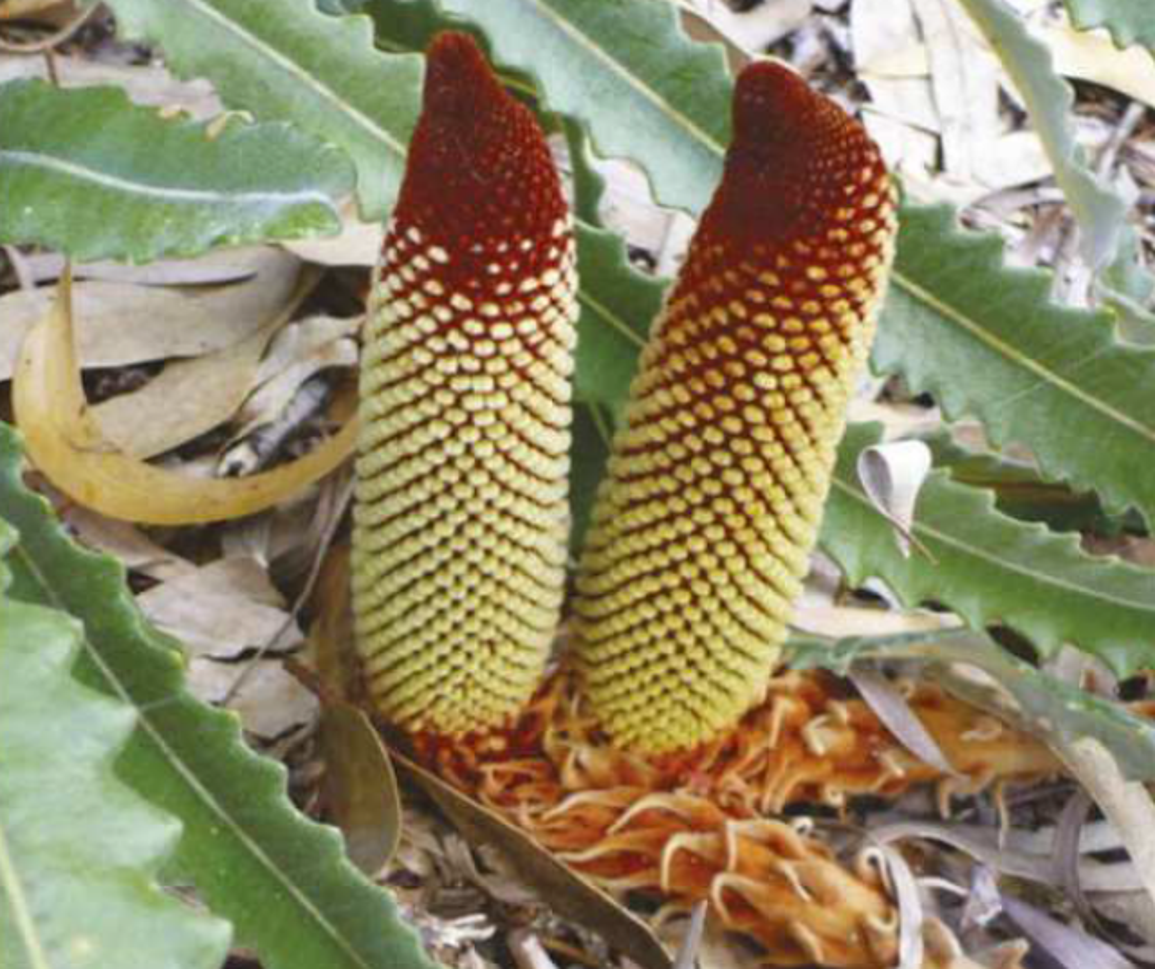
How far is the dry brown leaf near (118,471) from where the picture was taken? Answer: Somewhere near 0.57 meters.
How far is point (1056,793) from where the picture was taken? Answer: Somewhere near 0.61 meters.
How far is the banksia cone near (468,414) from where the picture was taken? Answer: Somewhere near 0.50 meters.
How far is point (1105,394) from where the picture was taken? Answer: Somewhere near 0.56 meters.
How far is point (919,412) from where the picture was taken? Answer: Somewhere near 0.68 meters.
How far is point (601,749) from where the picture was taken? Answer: Somewhere near 0.56 meters.
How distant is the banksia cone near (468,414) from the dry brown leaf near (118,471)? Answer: Roughly 0.10 meters.
